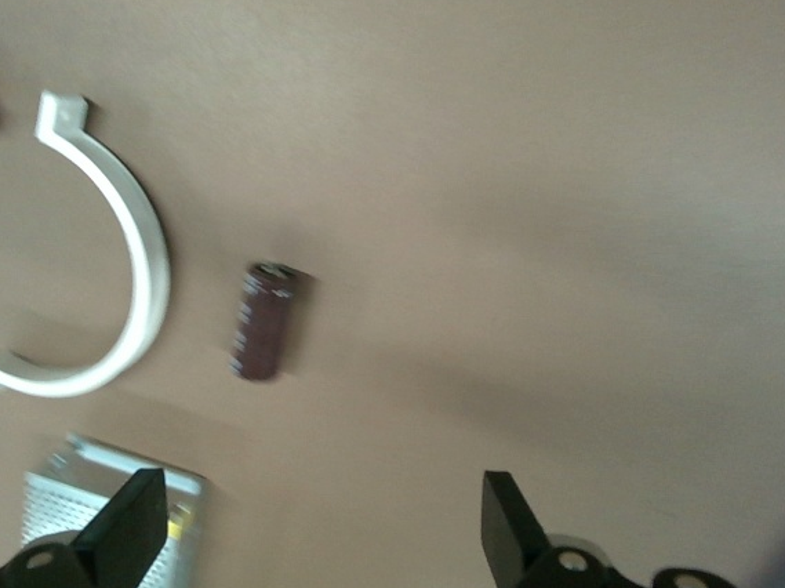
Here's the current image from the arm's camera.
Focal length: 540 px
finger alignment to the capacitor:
left: 4.0 centimeters, then up: 3.8 centimeters
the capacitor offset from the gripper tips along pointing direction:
12.7 centimeters
